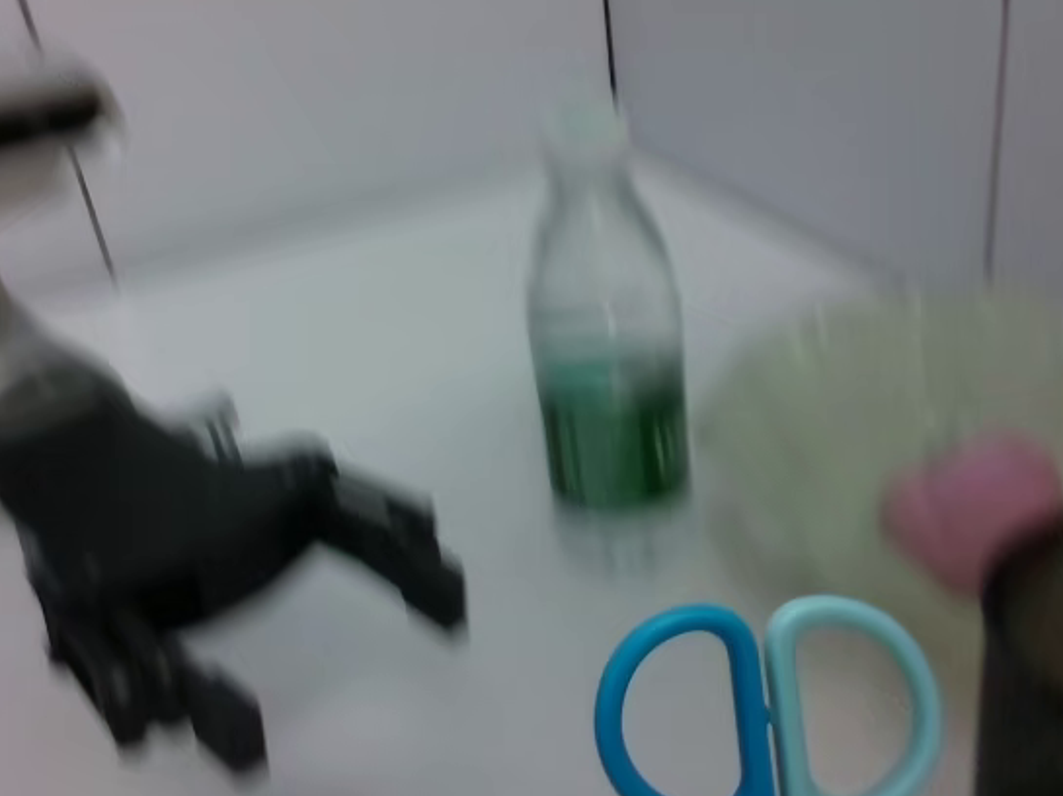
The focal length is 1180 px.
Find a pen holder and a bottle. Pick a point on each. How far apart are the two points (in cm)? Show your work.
Pen holder: pixel (1040, 791), depth ≈ 28.5 cm
Bottle: pixel (603, 297), depth ≈ 42.3 cm
Gap in the image plane ≈ 15.9 cm
Depth gap = 42.3 - 28.5 = 13.8 cm
Distance = √(gap in the image plane² + depth gap²) = √(15.9² + 13.8²) = 21.1 cm
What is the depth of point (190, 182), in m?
0.836
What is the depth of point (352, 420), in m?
0.620
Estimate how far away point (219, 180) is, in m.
0.844
